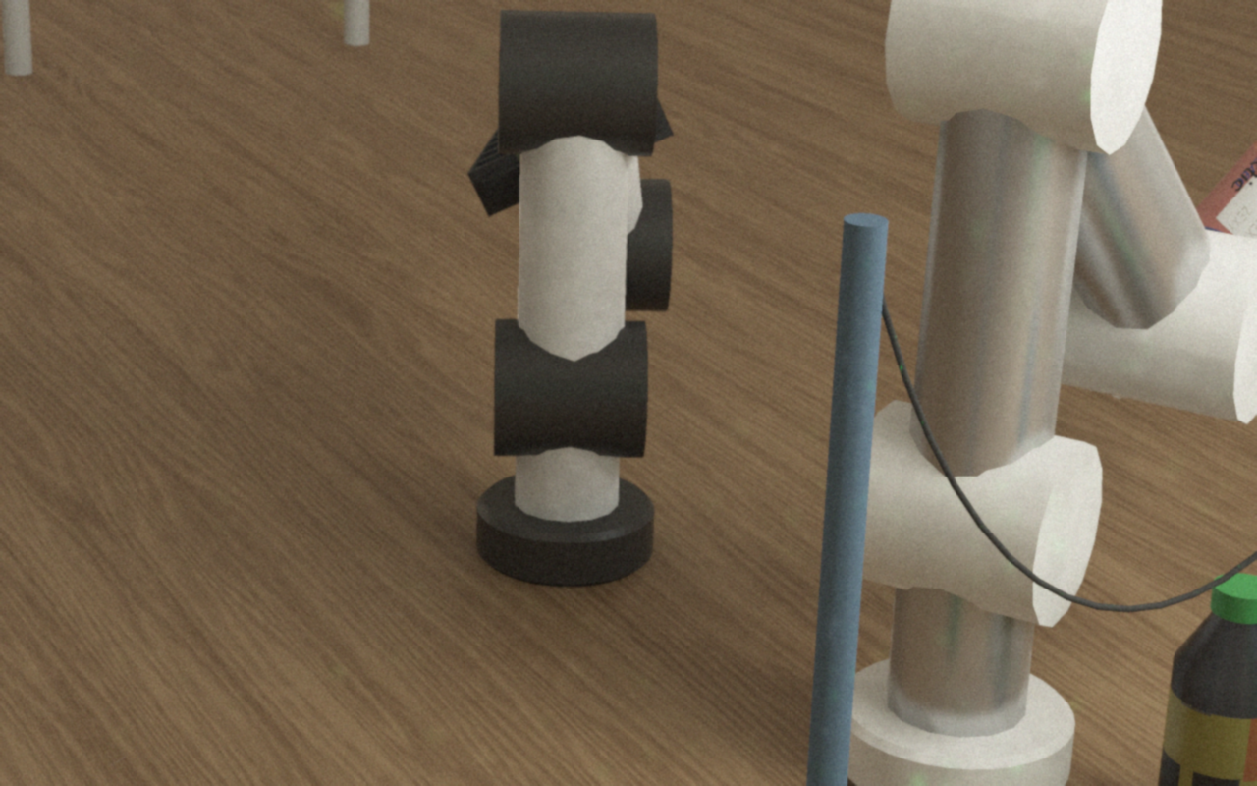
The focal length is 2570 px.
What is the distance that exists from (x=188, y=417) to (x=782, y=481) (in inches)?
16.45

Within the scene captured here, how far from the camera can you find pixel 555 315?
4.970ft

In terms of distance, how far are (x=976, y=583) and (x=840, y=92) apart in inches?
58.95

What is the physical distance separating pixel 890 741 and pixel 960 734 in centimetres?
3.7

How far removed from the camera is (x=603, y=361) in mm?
1522

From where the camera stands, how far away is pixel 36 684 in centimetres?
141.0

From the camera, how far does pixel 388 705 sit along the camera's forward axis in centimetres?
140.1

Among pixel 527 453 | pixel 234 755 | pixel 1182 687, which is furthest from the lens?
pixel 527 453

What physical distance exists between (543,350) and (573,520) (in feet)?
0.357

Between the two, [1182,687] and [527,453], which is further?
[527,453]

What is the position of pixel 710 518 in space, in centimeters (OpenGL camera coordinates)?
(5.3, -8.1, -165.4)

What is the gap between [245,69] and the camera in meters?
2.719

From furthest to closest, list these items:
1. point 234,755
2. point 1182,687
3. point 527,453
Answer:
point 527,453 → point 234,755 → point 1182,687

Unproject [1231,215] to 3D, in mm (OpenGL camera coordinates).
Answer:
(367, 108, -1562)

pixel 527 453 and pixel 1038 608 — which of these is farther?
pixel 527 453

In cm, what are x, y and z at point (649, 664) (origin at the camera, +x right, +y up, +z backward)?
(1.2, -15.4, -145.7)

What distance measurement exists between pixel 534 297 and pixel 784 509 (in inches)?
10.06

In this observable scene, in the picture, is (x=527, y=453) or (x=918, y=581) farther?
(x=527, y=453)

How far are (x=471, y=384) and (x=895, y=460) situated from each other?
2.071 feet

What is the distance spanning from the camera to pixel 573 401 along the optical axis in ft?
4.980

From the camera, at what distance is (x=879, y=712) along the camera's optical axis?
4.390 feet

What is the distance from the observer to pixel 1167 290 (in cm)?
130.0

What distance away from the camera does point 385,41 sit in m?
2.857
